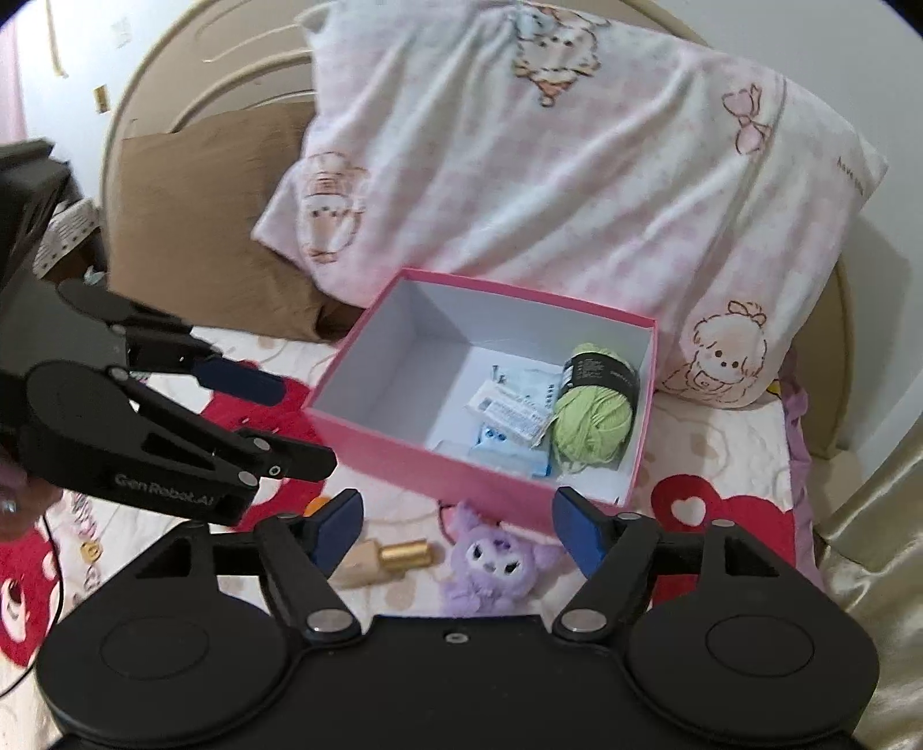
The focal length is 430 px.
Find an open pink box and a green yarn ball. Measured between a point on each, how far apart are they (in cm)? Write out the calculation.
Open pink box: pixel (403, 461), depth ≈ 36.2 cm
Green yarn ball: pixel (589, 409), depth ≈ 38.0 cm
Difference across the image ≈ 17.3 cm
Depth difference = 38.0 - 36.2 = 1.8 cm
Straight-line distance = √(difference across the image² + depth difference²) = √(17.3² + 1.8²) = 17.4 cm
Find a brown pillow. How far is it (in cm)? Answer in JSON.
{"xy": [202, 230], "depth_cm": 52.4}
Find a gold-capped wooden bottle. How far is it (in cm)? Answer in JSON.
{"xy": [386, 557], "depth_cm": 36.2}
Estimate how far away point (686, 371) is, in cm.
42.1
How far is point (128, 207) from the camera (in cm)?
57.3
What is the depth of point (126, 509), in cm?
41.0
